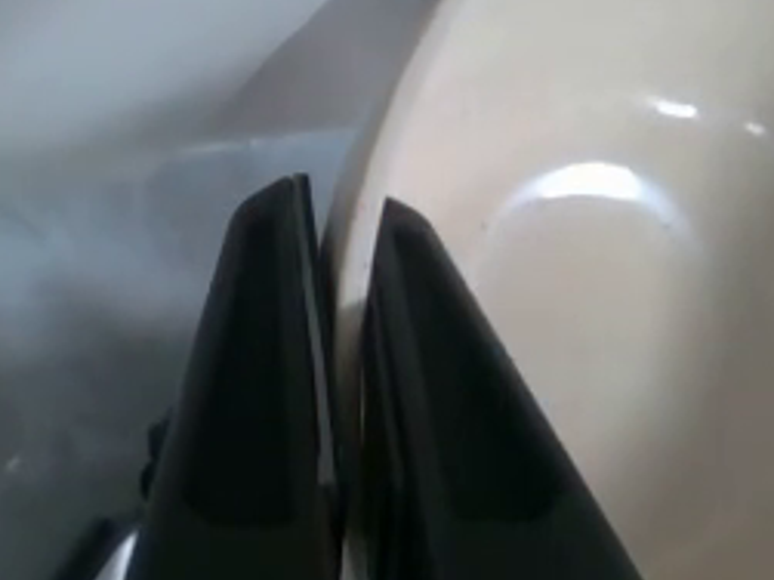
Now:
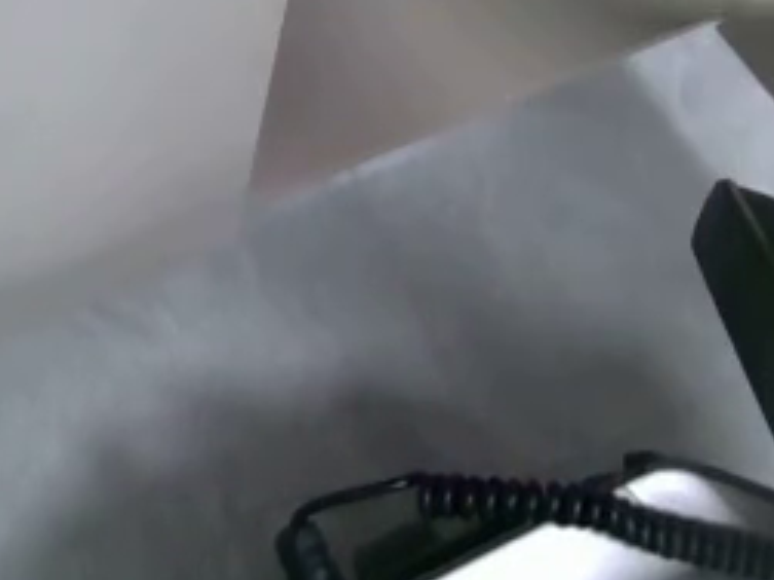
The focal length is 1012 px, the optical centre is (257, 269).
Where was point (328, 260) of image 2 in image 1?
[208, 209]
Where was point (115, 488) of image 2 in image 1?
out of view
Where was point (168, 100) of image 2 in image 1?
[205, 42]
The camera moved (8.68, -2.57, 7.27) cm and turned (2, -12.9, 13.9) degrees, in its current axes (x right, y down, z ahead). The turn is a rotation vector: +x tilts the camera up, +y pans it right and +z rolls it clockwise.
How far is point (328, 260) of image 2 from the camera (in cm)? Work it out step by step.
Same point in image 1: (208, 209)
Lens distortion: small
Without the rotation = (208, 209) rotated by (-2, 12.9, -13.9) degrees = (426, 229)
Parallax in x = 426 - 328 = 98 px
Pixels from centre = 426 - 257 = 169 px
Depth = (focal length * move right - pixels from centre * move ahead) / parallax = (1012 * 8.68 - 169 * 7.27) / 98 = (8784.16 - 1228.63) / 98 = 7555.53 / 98 = 77.1 cm
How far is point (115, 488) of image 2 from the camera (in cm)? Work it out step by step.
Same point in image 1: out of view, so can't triangulate
Depth by eye ≈ 71.2 cm
